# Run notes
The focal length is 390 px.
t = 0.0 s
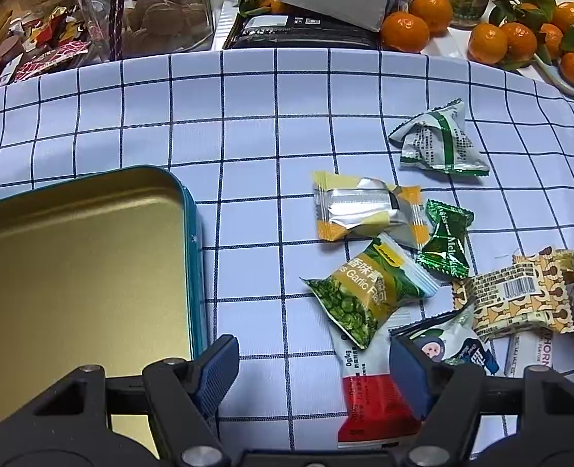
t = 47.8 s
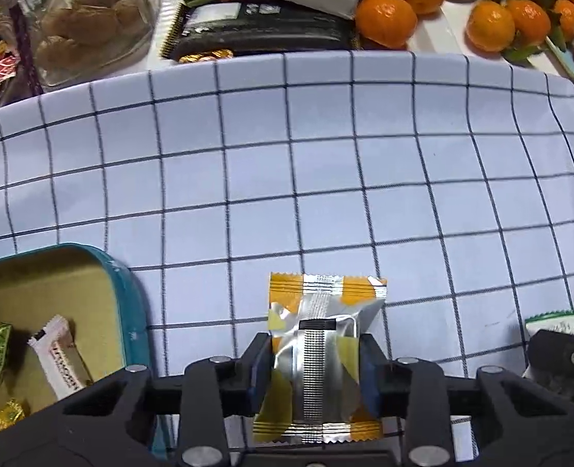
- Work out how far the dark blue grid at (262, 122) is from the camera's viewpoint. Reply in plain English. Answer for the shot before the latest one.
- That's 11.4 inches.
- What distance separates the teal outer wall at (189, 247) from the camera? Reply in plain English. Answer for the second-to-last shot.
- Depth: 8.3 inches.
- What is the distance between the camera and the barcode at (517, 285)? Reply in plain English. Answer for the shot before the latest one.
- About 7.5 inches from the camera.
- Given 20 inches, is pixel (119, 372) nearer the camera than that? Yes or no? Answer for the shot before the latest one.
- Yes.
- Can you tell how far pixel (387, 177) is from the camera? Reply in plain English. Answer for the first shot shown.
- Looks like 10.5 inches.
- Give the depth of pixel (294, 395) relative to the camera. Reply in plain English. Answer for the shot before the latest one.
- It's roughly 7.9 inches from the lens.
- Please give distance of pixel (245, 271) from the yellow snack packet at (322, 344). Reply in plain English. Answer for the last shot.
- Just about 3.3 inches.
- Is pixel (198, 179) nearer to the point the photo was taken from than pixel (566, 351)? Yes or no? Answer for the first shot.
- No.
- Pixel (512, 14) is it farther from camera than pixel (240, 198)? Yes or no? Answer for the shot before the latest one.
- Yes.
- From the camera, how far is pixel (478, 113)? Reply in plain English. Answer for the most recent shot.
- 9.4 inches from the camera.
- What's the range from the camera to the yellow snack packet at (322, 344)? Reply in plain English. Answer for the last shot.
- Depth: 5.8 inches.
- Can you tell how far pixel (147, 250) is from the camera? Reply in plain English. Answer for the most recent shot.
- Depth: 9.0 inches.
